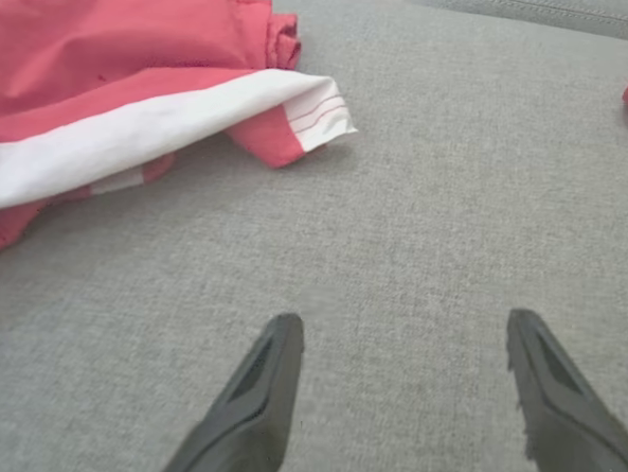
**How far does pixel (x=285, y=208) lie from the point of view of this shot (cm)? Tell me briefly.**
Pixel (x=285, y=208) sits 20.2 centimetres from the camera.

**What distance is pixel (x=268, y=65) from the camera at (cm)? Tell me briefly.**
Along the camera's viewing axis, pixel (x=268, y=65) is 25.0 centimetres out.

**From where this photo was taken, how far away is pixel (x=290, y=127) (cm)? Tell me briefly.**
The depth of pixel (x=290, y=127) is 21.9 centimetres.

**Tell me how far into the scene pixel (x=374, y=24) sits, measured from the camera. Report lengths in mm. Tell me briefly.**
In camera coordinates, pixel (x=374, y=24) has a depth of 342 millimetres.

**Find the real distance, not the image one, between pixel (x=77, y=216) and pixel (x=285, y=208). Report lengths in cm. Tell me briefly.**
The distance of pixel (x=77, y=216) from pixel (x=285, y=208) is about 7.4 centimetres.

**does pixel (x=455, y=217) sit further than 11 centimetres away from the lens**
yep

